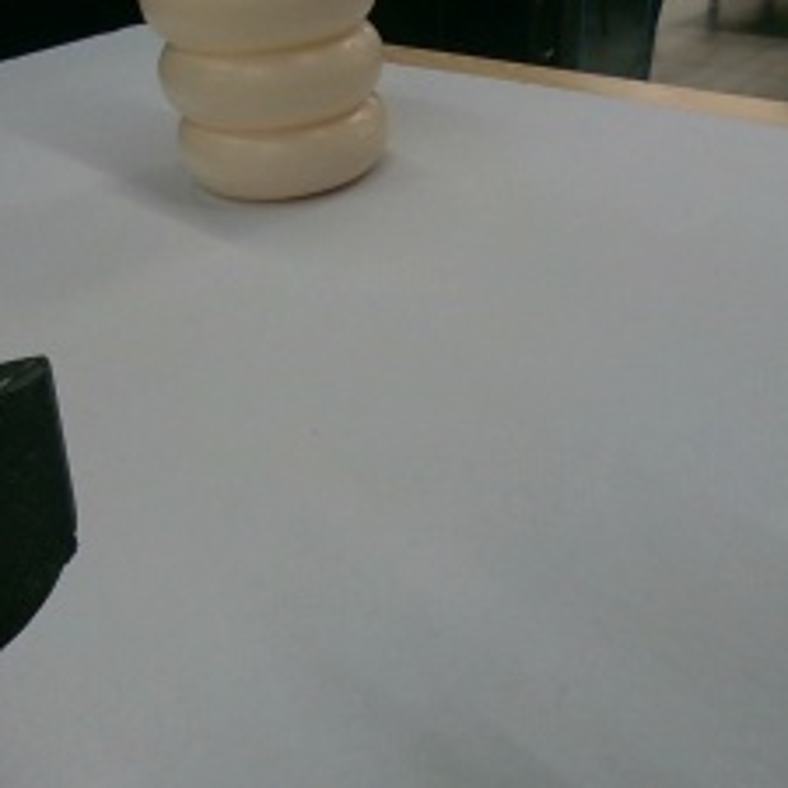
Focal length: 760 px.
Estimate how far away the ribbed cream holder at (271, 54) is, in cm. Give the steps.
Physical size ≈ 9.0 cm
Edges: (166, 87), (372, 87)
Size in the image = 372 − 166 = 206 px
Distance = focal length × physical size ÷ size in the image = 760 × 9.0 ÷ 206 = 33.2 cm
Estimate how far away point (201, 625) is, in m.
0.17
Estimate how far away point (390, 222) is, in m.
0.33
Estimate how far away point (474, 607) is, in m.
0.17
